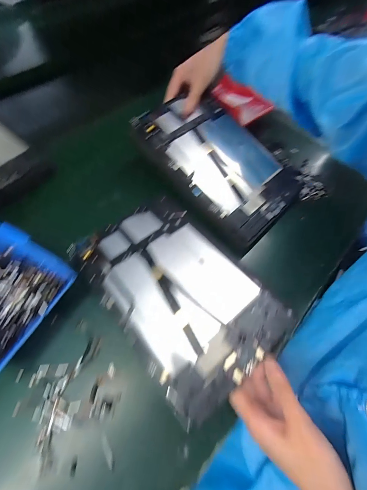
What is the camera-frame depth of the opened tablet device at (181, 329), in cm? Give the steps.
Opposite edges: (72, 243), (223, 401)
Actual size across the view ≈ 25.2 cm
Size in the image = √((223 - 72)² + (401 - 243)²) = 219 px
Focal length ≈ 240 px
Distance = focal length · actual size / size in the image = 240 · 25.2 / 219 = 27.6 cm
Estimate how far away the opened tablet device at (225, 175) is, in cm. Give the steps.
Opposite edges: (146, 111), (269, 229)
Actual size across the view ≈ 25.5 cm
Size in the image = √((269 - 146)² + (229 - 111)²) = 170 px
Distance = focal length · actual size / size in the image = 240 · 25.5 / 170 = 36.0 cm
